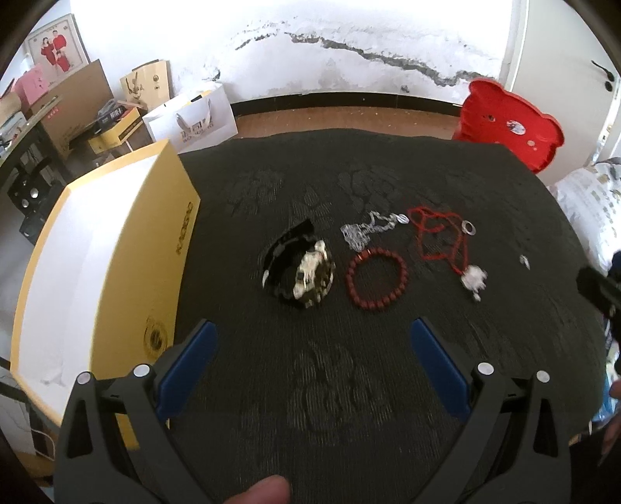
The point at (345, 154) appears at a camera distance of 34.0 centimeters.
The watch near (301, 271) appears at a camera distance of 19.4 centimeters.
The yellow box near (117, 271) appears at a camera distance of 13.6 centimeters.
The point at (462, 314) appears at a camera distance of 20.3 centimeters.
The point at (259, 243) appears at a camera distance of 26.2 centimeters.
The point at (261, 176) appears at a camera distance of 32.2 centimeters.
